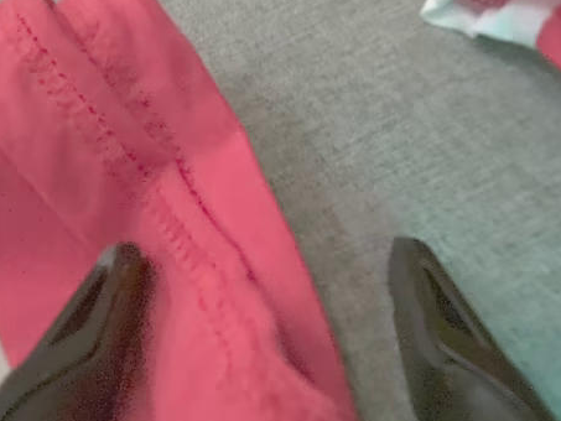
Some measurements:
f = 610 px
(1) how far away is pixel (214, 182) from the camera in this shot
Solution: around 10.6 centimeters
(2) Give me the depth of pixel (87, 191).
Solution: around 10.8 centimeters
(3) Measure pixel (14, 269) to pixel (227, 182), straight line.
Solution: around 4.3 centimeters
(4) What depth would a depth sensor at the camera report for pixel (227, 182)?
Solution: around 10.5 centimeters
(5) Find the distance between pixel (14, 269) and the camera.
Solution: around 11.1 centimeters
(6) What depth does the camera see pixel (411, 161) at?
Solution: around 11.1 centimeters
